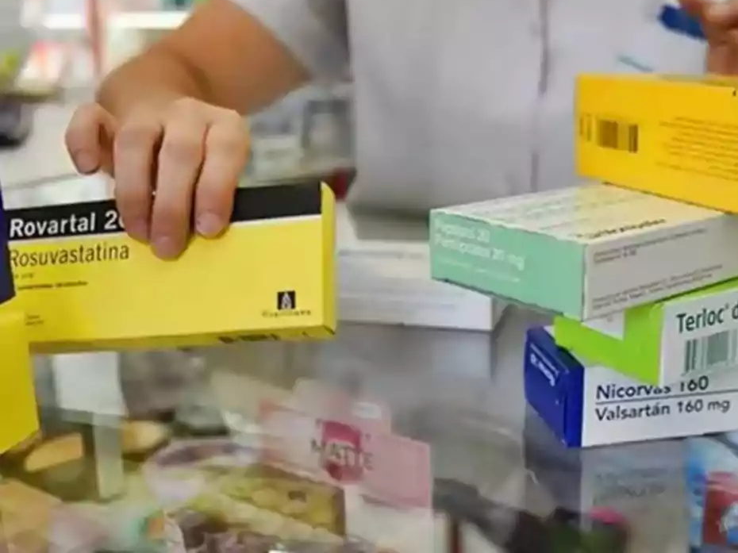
Query: Compute the real length of the yellow medicine box near (178, 292). In inches, please. Tell me briefly.
Result: around 4.9 inches
Query: how far is the yellow medicine box near (178, 292) from the green medicine box near (720, 323) in real life
In inches, please. Tell me briefly.
Result: Around 8.3 inches.
Query: how far is the green and white medicine box near (604, 247) from the blue and white medicine box near (663, 408) in real life
In inches, please. Answer in a sentence.
Result: My estimate is 3.7 inches.
